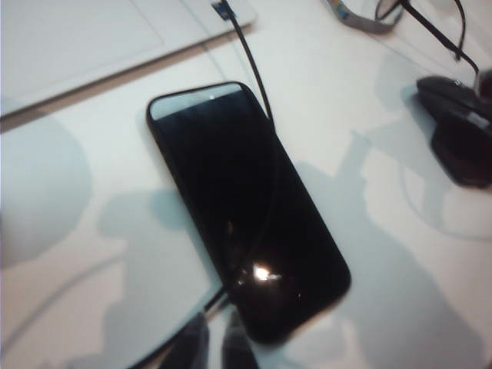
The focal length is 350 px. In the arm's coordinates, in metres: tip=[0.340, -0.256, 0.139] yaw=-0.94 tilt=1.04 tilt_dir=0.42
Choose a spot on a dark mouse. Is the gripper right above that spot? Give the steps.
Dark mouse: pixel (462, 138)
Where the gripper would land: (161, 346)
Error right in the picture ≈ 0.235 m
Error up in the picture ≈ 0.179 m
Picture right, in the arm's axes = (cos(yaw), sin(yaw)) = (cos(-0.94), sin(-0.94)) = (0.590, -0.808)
Picture up, in the arm's axes = (-sin(yaw), cos(yaw)) = (0.808, 0.590)
Move = error right * picture right + error up * picture up = 0.235 * (0.590, -0.808) + 0.179 * (0.808, 0.590) = (0.283, -0.084) m
Goal = tip + move = (0.340, -0.256) + (0.283, -0.084) = (0.623, -0.340) m
Length of the move = sqrt(0.283^2 + (-0.084)^2) = 0.295 m
Lined up (within 0.02 m)? 0.295 >= 0.02, so no
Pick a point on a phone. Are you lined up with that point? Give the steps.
Phone: pixel (280, 265)
Where the gripper would land: (161, 346)
Error right in the picture ≈ 0.063 m
Error up in the picture ≈ 0.048 m
Picture right, in the arm's axes = (cos(yaw), sin(yaw)) = (cos(-0.94), sin(-0.94)) = (0.590, -0.808)
Picture up, in the arm's axes = (-sin(yaw), cos(yaw)) = (0.808, 0.590)
Move = error right * picture right + error up * picture up = 0.063 * (0.590, -0.808) + 0.048 * (0.808, 0.590) = (0.076, -0.023) m
Goal = tip + move = (0.340, -0.256) + (0.076, -0.023) = (0.416, -0.279) m
Length of the move = sqrt(0.076^2 + (-0.023)^2) = 0.079 m
Lined up (within 0.02 m)? 0.079 >= 0.02, so no
